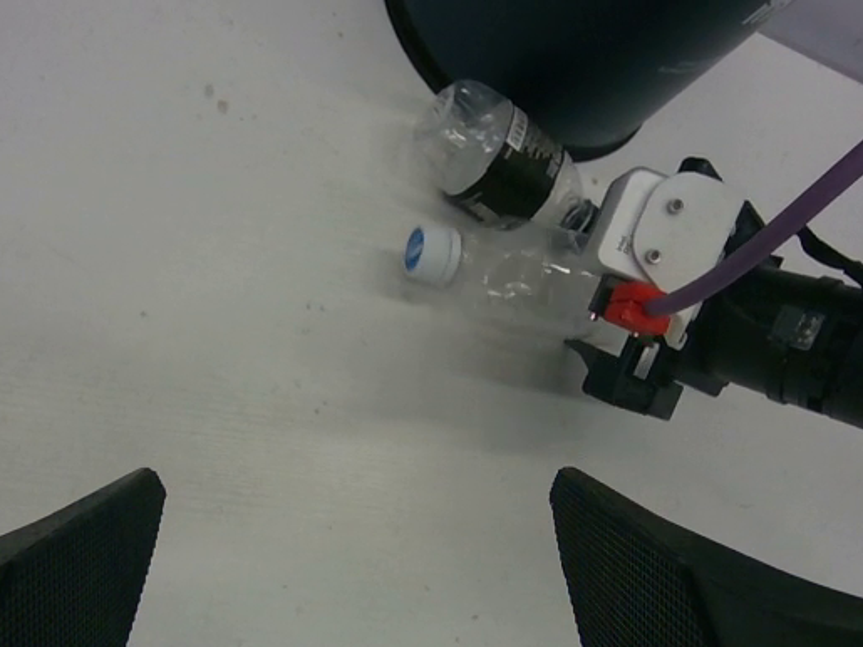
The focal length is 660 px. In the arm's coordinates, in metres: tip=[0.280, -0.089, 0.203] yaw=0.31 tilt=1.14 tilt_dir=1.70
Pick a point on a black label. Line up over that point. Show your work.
Black label: pixel (516, 183)
Going straight down, the gripper lands at: (221, 553)
Gap right in the picture ≈ 0.143 m
Gap up in the picture ≈ 0.204 m
Picture right, in the arm's axes = (cos(yaw), sin(yaw)) = (cos(0.31), sin(0.31)) = (0.952, 0.305)
Picture up, in the arm's axes = (-sin(yaw), cos(yaw)) = (-0.305, 0.952)
Move = gap right × picture right + gap up × picture up = 0.143 × (0.952, 0.305) + 0.204 × (-0.305, 0.952) = (0.074, 0.238) m
Target = tip + move = (0.280, -0.089) + (0.074, 0.238) = (0.354, 0.149) m
Length of the move = √(0.074² + 0.238²) = 0.249 m
Lined up before the move (within 0.02 m)? 0.249 ≥ 0.02, so no
